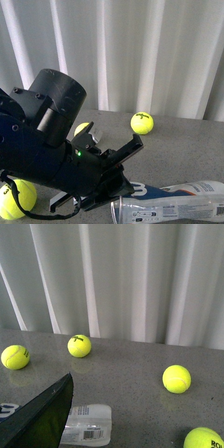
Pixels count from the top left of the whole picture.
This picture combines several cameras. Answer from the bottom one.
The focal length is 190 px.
| axial distance tip to the barcode at (93, 434) | 10.7 centimeters |
| lateral and vertical fingertip move to the barcode at (93, 434) | left by 7.2 centimeters; down by 21.8 centimeters |
